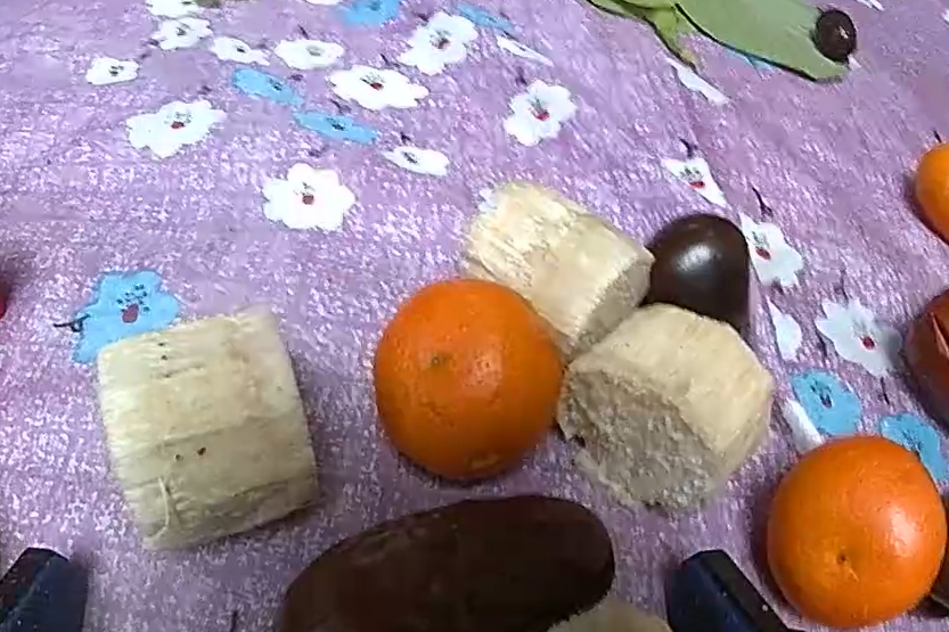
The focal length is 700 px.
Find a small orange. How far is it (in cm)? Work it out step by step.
Position in the image: (465, 362)
Opposite edges: (396, 447), (532, 311)
Span in pixels = sqrt((532 - 396)^2 + (447 - 311)^2) = 192 px
Real span: about 3.1 cm
Distance from the camera = focal length * real span / span in pixels = 700 * 3.1 / 192 = 11.3 cm
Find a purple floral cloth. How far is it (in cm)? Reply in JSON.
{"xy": [141, 162], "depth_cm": 17.5}
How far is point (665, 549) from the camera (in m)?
0.115
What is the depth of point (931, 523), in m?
0.086
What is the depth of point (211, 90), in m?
0.190
